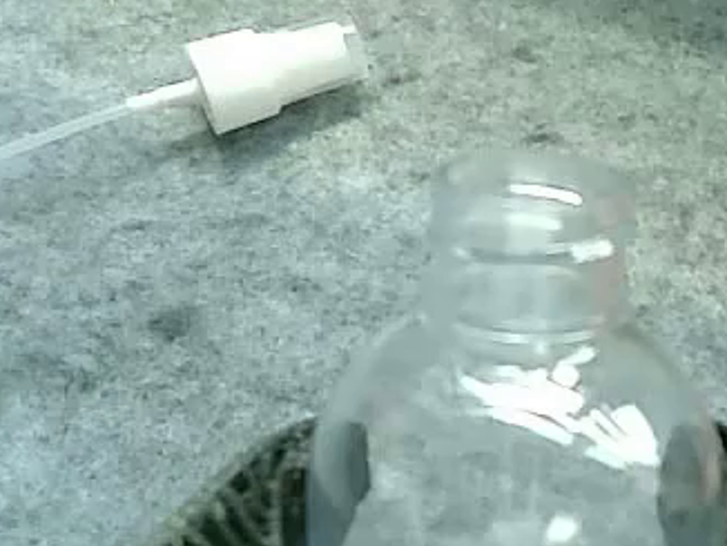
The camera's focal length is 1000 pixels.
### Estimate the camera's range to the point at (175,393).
9.1 inches.

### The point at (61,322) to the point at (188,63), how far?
3.0 inches.

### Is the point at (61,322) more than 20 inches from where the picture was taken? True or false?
False.

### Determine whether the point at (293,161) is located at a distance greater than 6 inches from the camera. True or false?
True.

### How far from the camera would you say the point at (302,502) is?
4.5 inches.

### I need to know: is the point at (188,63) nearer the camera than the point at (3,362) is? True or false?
False.

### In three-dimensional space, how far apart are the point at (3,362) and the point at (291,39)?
4.0 inches.

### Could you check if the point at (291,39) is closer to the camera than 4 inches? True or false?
False.

